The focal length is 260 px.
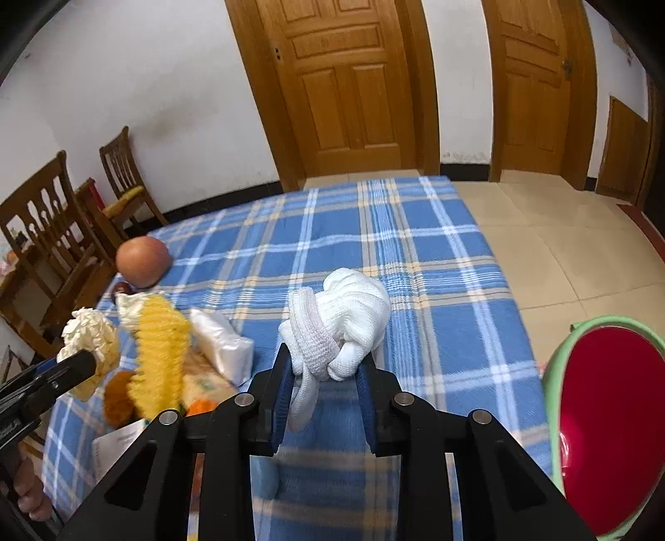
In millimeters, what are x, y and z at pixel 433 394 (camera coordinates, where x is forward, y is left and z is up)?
(138, -66, -67)

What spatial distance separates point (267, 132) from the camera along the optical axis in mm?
1253

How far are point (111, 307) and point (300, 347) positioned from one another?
1.189ft

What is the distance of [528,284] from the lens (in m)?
0.778

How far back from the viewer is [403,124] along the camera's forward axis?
131.8 cm

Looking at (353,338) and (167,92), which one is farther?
(167,92)

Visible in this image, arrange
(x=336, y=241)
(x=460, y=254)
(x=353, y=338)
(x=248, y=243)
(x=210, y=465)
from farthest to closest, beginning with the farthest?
(x=248, y=243) > (x=336, y=241) > (x=460, y=254) > (x=353, y=338) > (x=210, y=465)

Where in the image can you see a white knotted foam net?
[341,316]

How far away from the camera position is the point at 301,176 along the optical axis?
1634mm

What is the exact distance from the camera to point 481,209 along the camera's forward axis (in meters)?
1.127

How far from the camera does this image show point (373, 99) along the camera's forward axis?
48.44 inches

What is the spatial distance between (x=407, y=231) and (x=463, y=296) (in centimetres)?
9.3

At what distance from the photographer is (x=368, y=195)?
0.993 feet

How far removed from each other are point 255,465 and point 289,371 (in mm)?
74

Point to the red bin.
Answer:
(611,420)

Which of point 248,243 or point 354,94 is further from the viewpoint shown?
point 354,94

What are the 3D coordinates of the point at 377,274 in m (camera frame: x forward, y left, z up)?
(0.214, -0.043, 0.009)

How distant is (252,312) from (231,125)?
1457 millimetres

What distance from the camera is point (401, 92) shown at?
1.162 meters
